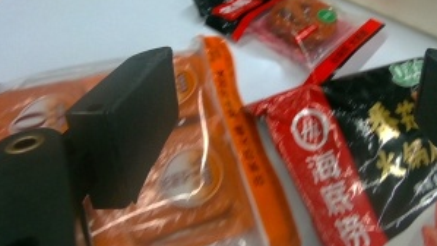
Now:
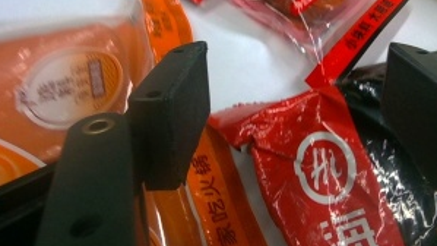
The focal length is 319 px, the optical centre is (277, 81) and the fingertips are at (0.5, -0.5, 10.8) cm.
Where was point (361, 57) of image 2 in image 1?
[340, 69]
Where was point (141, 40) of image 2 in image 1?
[204, 63]
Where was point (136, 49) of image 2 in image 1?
[202, 68]
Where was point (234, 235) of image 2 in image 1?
[258, 166]
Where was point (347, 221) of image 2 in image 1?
[322, 158]
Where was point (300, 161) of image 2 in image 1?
[295, 125]
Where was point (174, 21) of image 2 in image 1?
[222, 52]
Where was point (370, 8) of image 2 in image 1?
[350, 36]
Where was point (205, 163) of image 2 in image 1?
[241, 130]
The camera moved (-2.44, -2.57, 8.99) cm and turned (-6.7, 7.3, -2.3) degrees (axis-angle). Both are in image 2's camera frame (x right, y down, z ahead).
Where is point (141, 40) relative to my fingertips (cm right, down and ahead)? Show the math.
Same point in image 1: (204, 63)
Lens distortion: small
Corrected for the turn = (204, 63) rotated by (6.7, -7.3, 2.3) degrees = (160, 20)
Disparity in y = 20 − 40 = -20 px
Pixels from centre = 20 − 81 = -61 px
Depth = (focal length × move down − pixels from centre × move ahead) / disparity = (319 × (-2.57) − (-61) × 8.99) / (-20) = (-819.83 − (-548.39)) / (-20) = -271.44 / (-20) = 13.6 cm
Right of the camera = (x − centre x) × depth / focal length = (141 − 277) × 13.6 / 319 = -5.8 cm
Down from the camera = (y − centre y) × depth / focal length = (40 − 81) × 13.6 / 319 = -1.7 cm
Offset = (right, down, depth) − fingertips = (-5.8, -1.7, 13.6) − (0.5, -0.5, 10.8) = (-6.3, -1.2, 2.8) cm
Between the fingers? no
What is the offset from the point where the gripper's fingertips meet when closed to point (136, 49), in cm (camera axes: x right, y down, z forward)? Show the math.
Same point in image 1: (202, 68)
Lens distortion: small
Corrected for the turn = (202, 68) rotated by (6.7, -7.3, 2.3) degrees = (158, 25)
Disparity in y = 25 − 49 = -24 px
Pixels from centre = 25 − 81 = -56 px
Depth = (focal length × move down − pixels from centre × move ahead) / disparity = (319 × (-2.57) − (-56) × 8.99) / (-24) = (-819.83 − (-503.44)) / (-24) = -316.39 / (-24) = 13.2 cm
Right of the camera = (x − centre x) × depth / focal length = (136 − 277) × 13.2 / 319 = -5.8 cm
Down from the camera = (y − centre y) × depth / focal length = (49 − 81) × 13.2 / 319 = -1.3 cm
Offset = (right, down, depth) − fingertips = (-5.8, -1.3, 13.2) − (0.5, -0.5, 10.8) = (-6.3, -0.8, 2.4) cm
Between the fingers? no
